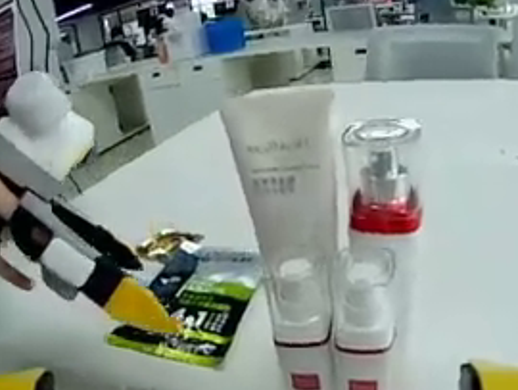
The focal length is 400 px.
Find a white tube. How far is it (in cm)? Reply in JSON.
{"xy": [281, 135], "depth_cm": 20.3}
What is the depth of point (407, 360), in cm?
24.9
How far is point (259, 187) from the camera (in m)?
0.214
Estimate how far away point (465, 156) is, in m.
0.527
